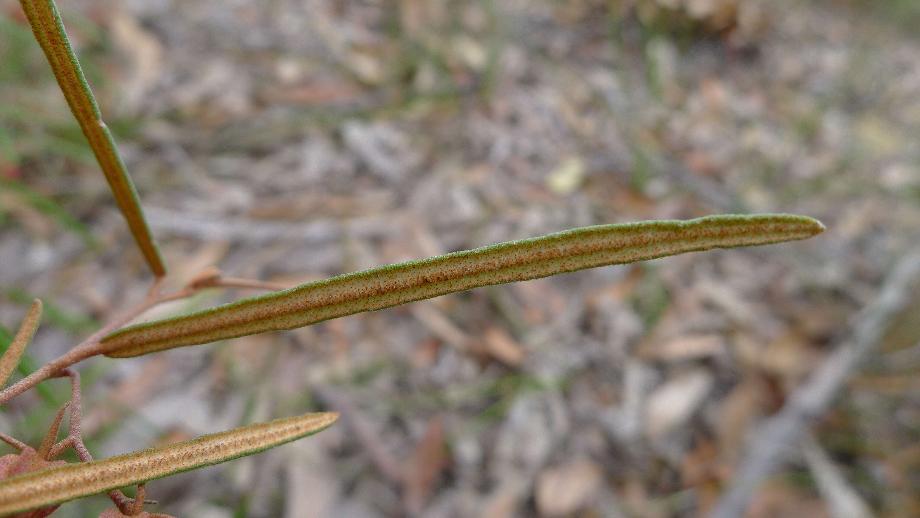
How far away from the viewer does the rusty brown leaf underside seen at (460,275) sit (inches)? 2.2 in.
Depth to the spot at pixel (345,289), please. I need it in inches. Estimated at 2.3 in.
How far away from the viewer does the spot at pixel (760,225) sit (inches)? About 2.3 in.
How much distance lies between the rusty brown leaf underside seen at (460,275) and the spot at pixel (207,326), point to point (inches)? roughly 0.9 in
Depth to the spot at pixel (207,326), please. I need it in inches. It's roughly 2.4 in from the lens.
So how far away from us is the spot at pixel (131,340) in this picture (inches)? The spot at pixel (131,340) sits about 2.4 in away.
